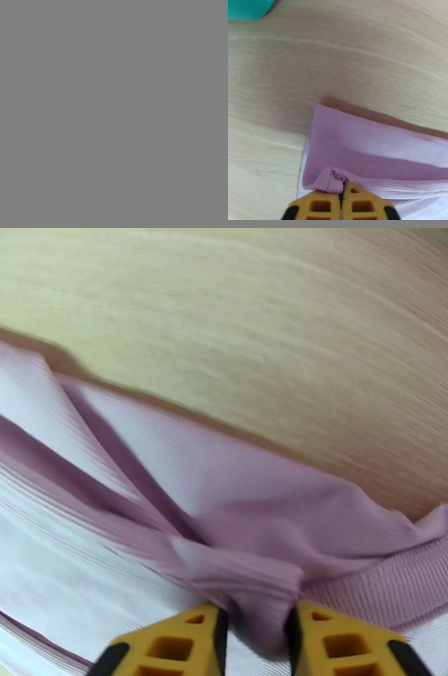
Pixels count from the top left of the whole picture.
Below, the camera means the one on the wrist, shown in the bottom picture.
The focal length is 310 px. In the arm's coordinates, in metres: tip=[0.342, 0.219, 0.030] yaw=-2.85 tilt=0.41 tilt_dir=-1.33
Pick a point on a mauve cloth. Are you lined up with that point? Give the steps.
Mauve cloth: at (207, 479)
Where the gripper would land: (261, 614)
Error right in the image ≈ -0.016 m
Error up in the image ≈ 0.043 m
Image right, in the arm's axes = (cos(yaw), sin(yaw)) = (cos(-2.85), sin(-2.85)) = (-0.958, -0.287)
Image up, in the arm's axes = (-sin(yaw), cos(yaw)) = (0.287, -0.958)
Move = error right × image right + error up × image up = -0.016 × (-0.958, -0.287) + 0.043 × (0.287, -0.958) = (0.028, -0.037) m
New position = tip + move = (0.342, 0.219) + (0.028, -0.037) = (0.370, 0.182) m
Distance to move = √(0.028² + (-0.037)²) = 0.046 m
Lined up (within 0.02 m)? 0.046 ≥ 0.02, so no
